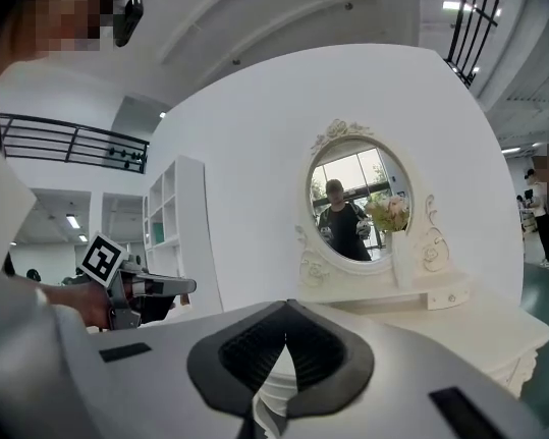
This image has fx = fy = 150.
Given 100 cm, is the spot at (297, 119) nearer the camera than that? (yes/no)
yes
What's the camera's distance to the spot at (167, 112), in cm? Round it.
216 cm
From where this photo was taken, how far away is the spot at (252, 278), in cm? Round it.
92 cm
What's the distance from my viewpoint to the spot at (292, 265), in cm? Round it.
78 cm
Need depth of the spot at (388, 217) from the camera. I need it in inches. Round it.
18 in
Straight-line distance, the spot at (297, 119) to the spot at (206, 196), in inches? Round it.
35 in
